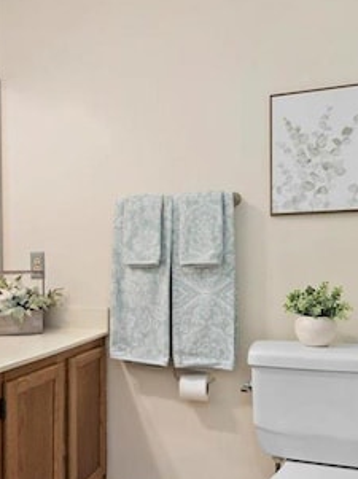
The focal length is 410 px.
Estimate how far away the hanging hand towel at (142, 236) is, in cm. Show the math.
Edge pixels: (140, 195), (138, 268)
Real size ≈ 30.6 cm
Apparent size = √((140 - 138)² + (268 - 195)²) = 73 px
Depth = focal length × real size / apparent size = 410 × 30.6 / 73 = 171.9 cm
